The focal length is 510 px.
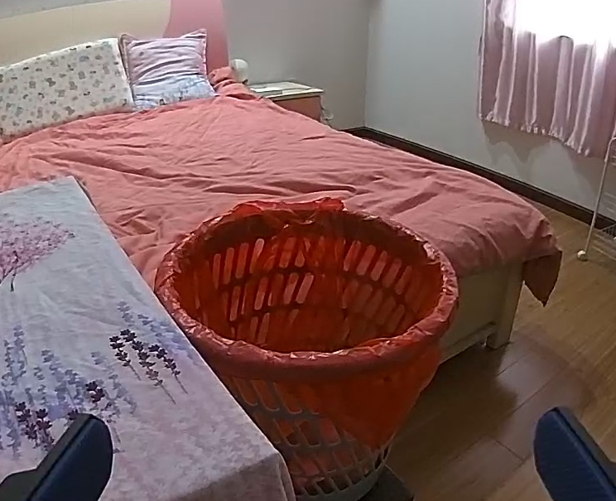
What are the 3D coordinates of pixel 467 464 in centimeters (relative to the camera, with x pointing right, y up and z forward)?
(36.4, -49.2, 106.1)

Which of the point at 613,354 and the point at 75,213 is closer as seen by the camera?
the point at 75,213

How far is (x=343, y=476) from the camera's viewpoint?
0.463 meters

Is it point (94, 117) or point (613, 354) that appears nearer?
point (613, 354)

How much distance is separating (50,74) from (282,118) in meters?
1.078

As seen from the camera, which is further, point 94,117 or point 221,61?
point 221,61

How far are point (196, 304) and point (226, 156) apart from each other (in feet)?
3.827

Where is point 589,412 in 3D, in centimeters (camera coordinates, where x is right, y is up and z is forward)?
(76.0, -43.6, 118.3)

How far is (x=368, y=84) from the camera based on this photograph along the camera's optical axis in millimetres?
3336

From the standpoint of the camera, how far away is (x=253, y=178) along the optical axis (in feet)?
4.514

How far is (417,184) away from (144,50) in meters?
1.632

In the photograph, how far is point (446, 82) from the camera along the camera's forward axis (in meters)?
2.824

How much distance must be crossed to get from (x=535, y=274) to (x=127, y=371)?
126.0 cm

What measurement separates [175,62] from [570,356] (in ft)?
7.028

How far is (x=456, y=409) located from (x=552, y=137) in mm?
1743

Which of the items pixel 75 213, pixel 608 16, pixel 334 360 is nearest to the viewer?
pixel 334 360

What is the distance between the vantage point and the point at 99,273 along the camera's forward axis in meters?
0.432

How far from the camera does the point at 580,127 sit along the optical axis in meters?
2.124

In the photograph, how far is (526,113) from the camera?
2.412 meters

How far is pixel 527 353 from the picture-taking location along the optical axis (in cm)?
142.4

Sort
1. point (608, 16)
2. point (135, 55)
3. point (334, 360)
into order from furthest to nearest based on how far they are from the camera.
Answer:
point (135, 55) → point (608, 16) → point (334, 360)

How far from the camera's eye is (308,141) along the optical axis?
1.738 m

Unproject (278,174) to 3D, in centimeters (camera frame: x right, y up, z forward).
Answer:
(-8.2, 21.3, 141.6)
